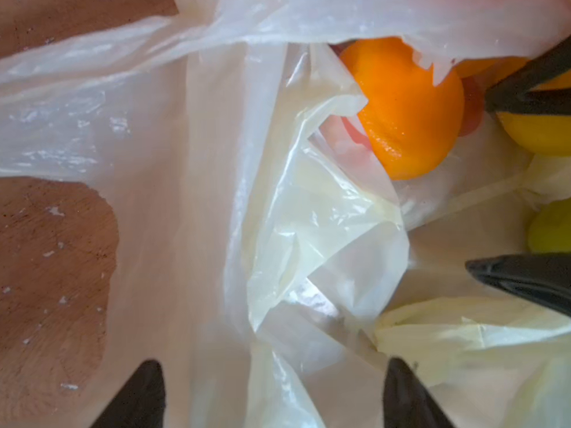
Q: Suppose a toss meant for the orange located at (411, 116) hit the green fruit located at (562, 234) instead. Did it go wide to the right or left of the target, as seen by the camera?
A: right
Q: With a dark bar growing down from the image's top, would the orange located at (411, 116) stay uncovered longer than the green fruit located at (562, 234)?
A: no
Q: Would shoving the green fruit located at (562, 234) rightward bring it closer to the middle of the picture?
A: no
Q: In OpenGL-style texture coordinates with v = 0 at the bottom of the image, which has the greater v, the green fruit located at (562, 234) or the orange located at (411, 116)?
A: the orange
